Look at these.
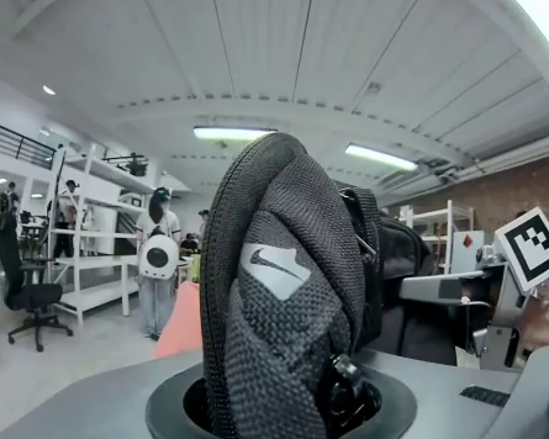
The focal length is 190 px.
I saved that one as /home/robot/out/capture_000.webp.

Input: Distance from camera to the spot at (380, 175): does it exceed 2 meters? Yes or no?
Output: Yes.
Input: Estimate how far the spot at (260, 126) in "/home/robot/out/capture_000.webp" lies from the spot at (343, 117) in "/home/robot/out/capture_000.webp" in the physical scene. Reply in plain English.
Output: Looks like 1.29 meters.
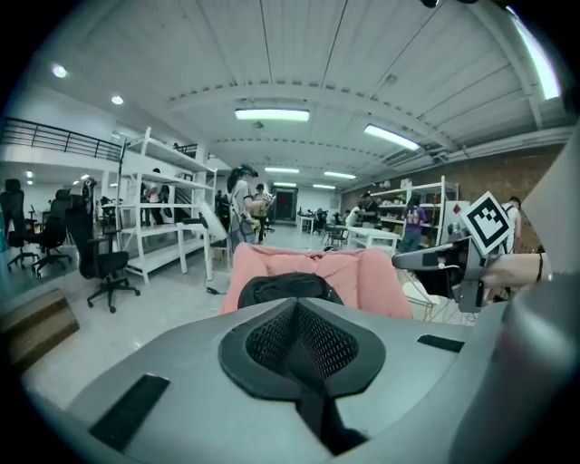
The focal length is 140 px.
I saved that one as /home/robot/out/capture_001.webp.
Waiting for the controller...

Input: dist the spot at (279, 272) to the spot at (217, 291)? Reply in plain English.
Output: About 1.54 meters apart.
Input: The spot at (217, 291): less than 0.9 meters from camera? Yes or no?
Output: No.
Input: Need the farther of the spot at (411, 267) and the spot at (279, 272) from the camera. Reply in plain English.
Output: The spot at (279, 272) is farther.
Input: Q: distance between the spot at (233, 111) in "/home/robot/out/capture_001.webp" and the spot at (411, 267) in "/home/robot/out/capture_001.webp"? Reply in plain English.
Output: It's about 3.41 meters.
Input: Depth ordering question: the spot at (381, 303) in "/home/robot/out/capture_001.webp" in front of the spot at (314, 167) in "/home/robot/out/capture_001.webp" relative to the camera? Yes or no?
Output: Yes.
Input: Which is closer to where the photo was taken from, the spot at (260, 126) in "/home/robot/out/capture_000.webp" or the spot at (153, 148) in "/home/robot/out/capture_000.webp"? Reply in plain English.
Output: The spot at (260, 126) in "/home/robot/out/capture_000.webp".
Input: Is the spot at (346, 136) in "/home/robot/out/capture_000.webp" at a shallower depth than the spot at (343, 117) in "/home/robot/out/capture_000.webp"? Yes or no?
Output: No.
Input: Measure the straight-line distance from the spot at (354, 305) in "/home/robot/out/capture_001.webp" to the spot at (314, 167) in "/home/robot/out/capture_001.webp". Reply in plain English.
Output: About 5.77 meters, straight-line.
